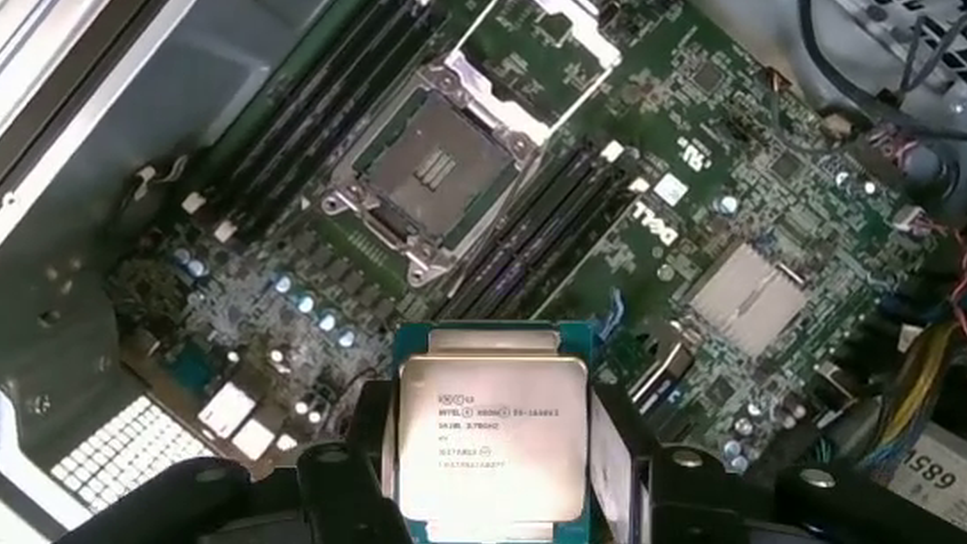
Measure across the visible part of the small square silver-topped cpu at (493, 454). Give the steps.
True size ≈ 4.2 cm
Edges: (493, 354), (493, 539)
Size in pixels = 539 - 354 = 185 px
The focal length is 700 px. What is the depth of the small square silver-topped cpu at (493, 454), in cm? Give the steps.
Distance from the camera = focal length * true size / size in pixels = 700 * 4.2 / 185 = 15.9 cm
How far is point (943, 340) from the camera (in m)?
0.29
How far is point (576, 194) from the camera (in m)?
0.34
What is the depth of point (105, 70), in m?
0.20
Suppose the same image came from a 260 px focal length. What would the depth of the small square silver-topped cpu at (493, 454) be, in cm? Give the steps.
Distance from the camera = focal length * true size / size in pixels = 260 * 4.2 / 185 = 5.9 cm
